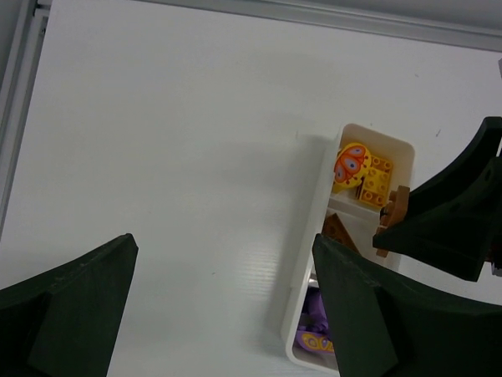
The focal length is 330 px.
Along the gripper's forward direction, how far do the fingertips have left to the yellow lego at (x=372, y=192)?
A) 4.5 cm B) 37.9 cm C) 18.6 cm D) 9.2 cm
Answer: C)
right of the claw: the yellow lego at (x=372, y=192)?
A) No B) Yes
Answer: B)
